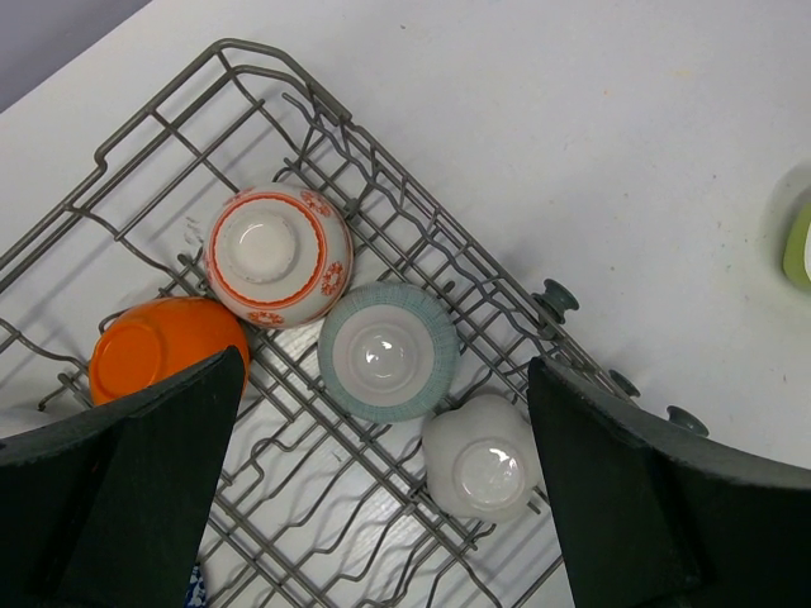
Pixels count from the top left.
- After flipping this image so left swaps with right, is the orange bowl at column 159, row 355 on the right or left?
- right
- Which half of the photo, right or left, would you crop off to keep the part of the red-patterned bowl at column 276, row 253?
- right
